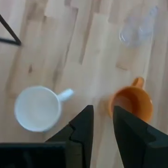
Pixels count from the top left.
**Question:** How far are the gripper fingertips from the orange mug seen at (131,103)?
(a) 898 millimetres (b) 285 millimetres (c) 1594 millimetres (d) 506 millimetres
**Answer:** b

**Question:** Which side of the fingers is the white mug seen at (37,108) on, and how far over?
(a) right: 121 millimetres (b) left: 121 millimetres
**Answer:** b

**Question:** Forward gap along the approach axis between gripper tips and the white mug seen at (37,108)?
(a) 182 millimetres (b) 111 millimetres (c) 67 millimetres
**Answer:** a

